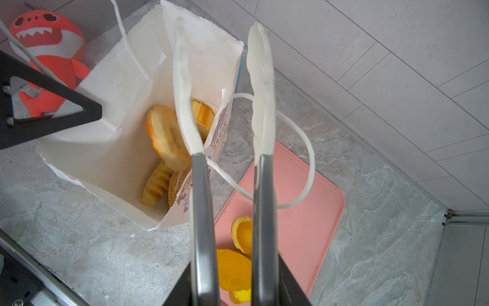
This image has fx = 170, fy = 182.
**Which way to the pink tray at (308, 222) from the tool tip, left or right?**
Right.

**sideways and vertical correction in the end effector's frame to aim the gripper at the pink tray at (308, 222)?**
0.192 m right, 0.236 m down.

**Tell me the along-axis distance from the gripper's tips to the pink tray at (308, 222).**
0.272 m.

